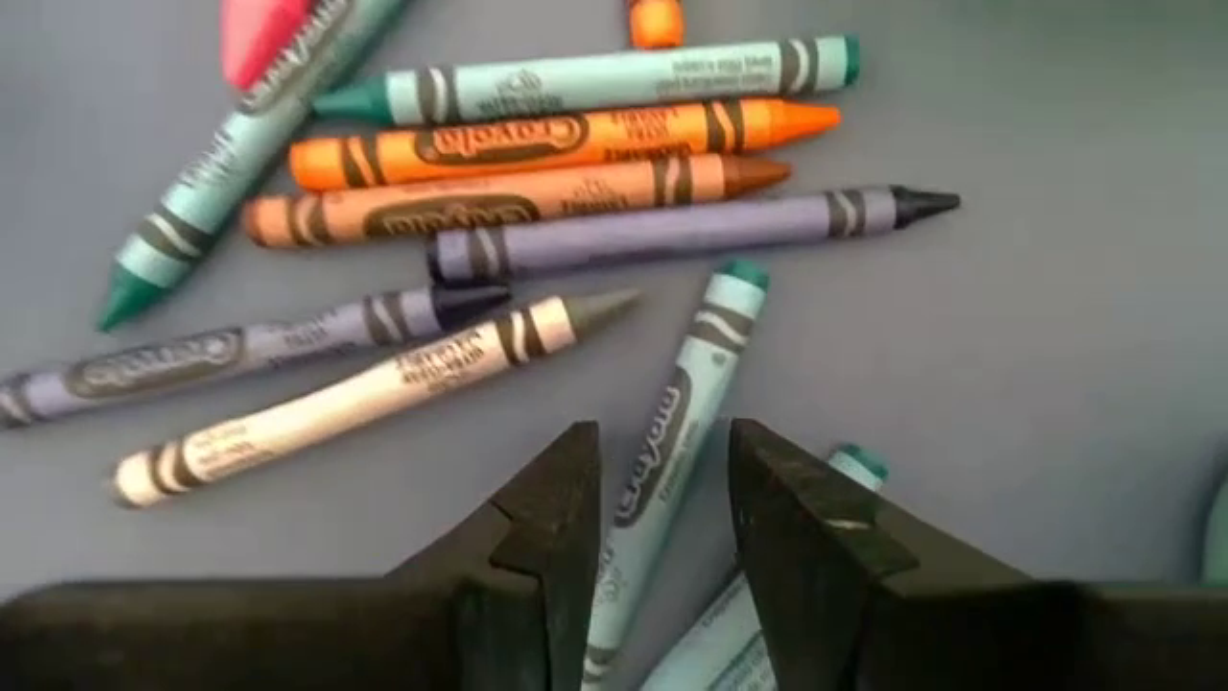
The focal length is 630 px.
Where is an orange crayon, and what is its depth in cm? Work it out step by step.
Pixel: (735, 125)
Endpoints: (292, 166), (839, 116)
Size in pixels = √((839 − 292)² + (166 − 116)²) = 549 px
Real size ≈ 9.2 cm
Depth = focal length × real size ÷ size in pixels = 630 × 9.2 ÷ 549 = 10.6 cm
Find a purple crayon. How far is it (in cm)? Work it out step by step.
Pixel: (484, 256)
Endpoints: (429, 260), (958, 204)
Size in pixels = √((958 − 429)² + (260 − 204)²) = 532 px
Real size ≈ 9.2 cm
Depth = focal length × real size ÷ size in pixels = 630 × 9.2 ÷ 532 = 10.9 cm
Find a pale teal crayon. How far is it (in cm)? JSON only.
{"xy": [173, 240], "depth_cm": 10.0}
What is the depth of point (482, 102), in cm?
10.4
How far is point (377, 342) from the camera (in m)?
0.103
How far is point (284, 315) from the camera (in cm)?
10.9
